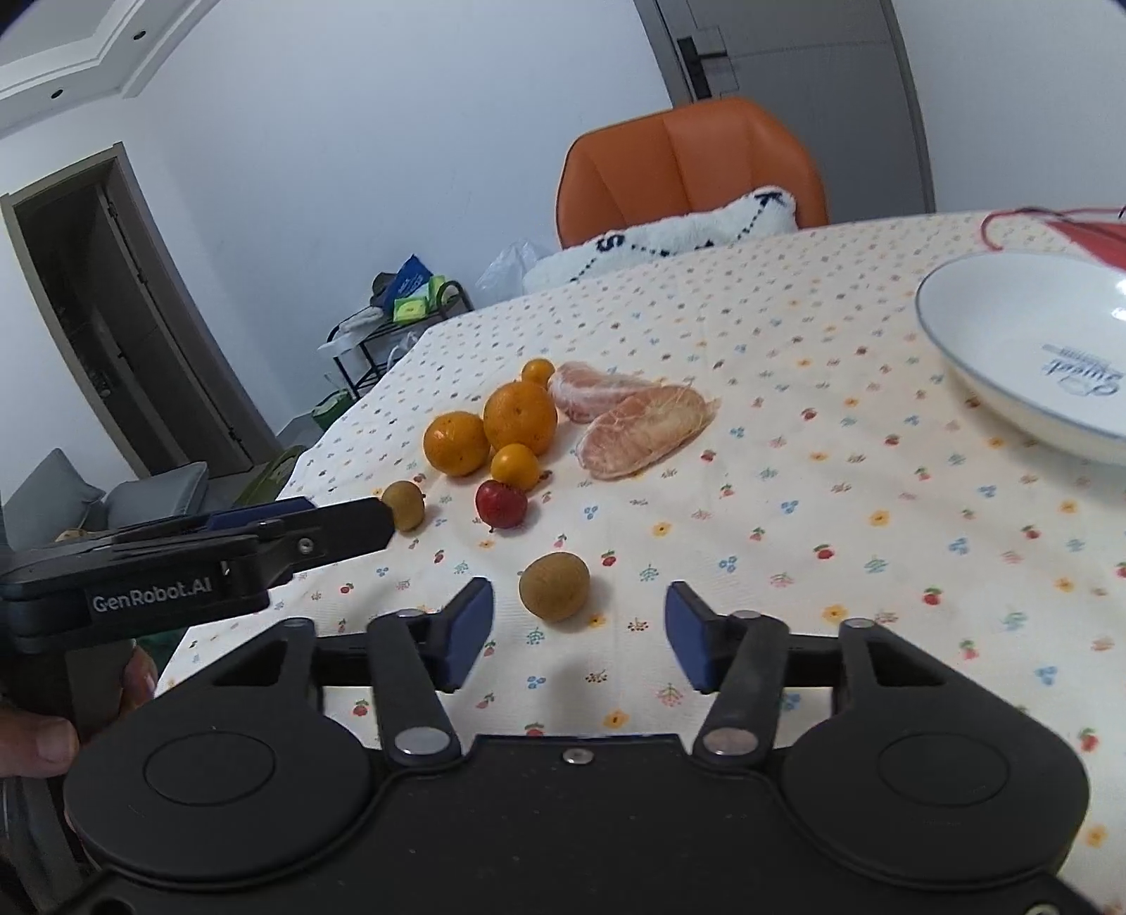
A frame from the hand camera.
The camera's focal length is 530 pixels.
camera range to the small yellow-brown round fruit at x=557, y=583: 19.1 cm.
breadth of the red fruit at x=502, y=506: 2.5 cm.
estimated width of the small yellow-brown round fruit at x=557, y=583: 2.8 cm.
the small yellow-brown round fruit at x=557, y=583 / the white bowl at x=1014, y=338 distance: 28.5 cm.
